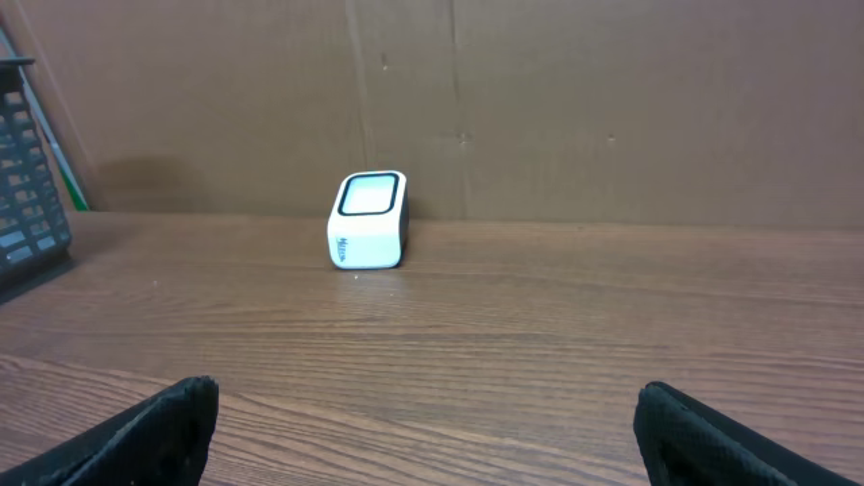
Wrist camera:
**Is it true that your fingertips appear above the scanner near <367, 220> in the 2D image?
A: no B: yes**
A: no

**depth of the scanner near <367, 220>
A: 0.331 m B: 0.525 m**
B: 0.525 m

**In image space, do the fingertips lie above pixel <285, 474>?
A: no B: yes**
B: yes

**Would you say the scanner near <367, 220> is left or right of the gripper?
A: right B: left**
B: left

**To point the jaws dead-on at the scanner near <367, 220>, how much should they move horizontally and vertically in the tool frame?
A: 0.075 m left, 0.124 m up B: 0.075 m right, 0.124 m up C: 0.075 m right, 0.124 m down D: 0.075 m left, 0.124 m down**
D: 0.075 m left, 0.124 m down

